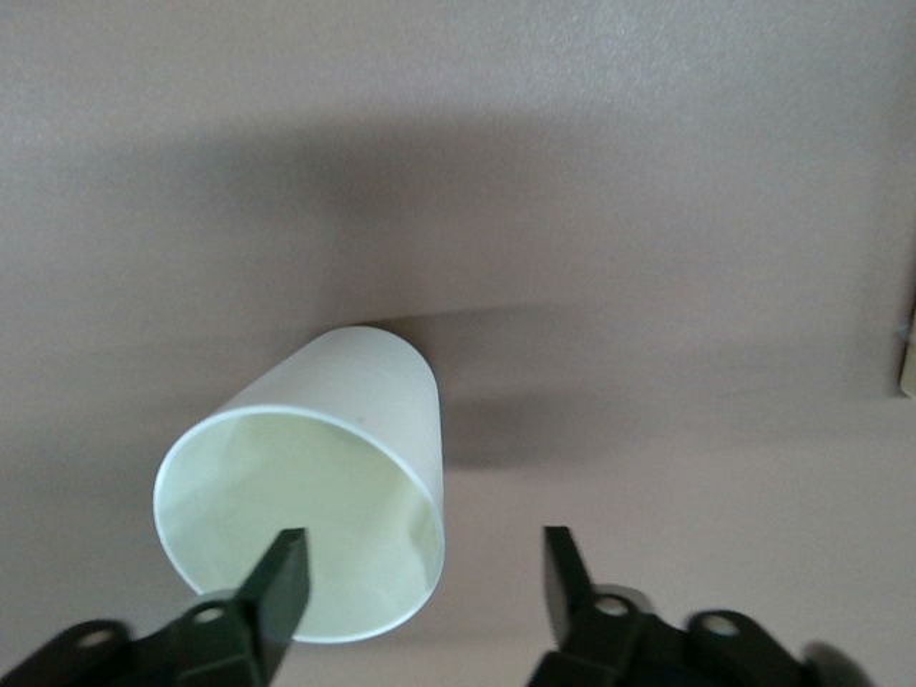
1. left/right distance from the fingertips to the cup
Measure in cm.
Left by 3.8 centimetres.
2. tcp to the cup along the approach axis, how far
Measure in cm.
4.6 centimetres.
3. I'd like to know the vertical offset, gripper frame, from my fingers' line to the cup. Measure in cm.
Up by 1.6 centimetres.
